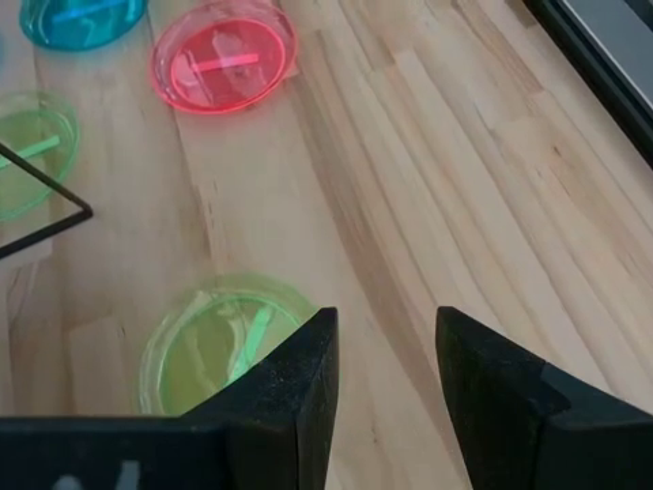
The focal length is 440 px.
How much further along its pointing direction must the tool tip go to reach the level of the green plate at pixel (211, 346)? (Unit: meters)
around 0.211 m
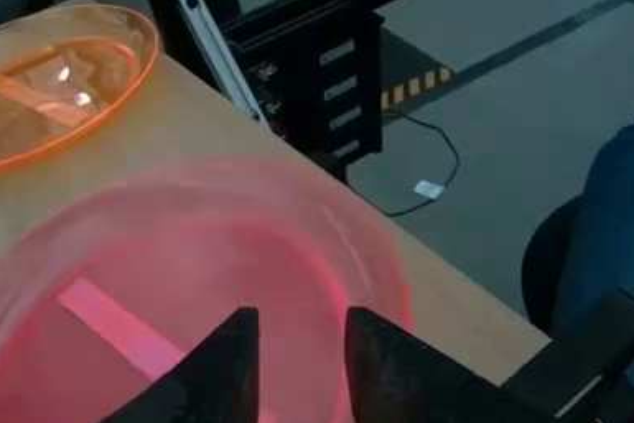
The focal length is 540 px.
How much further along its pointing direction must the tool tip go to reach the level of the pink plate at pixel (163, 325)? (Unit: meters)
around 0.067 m
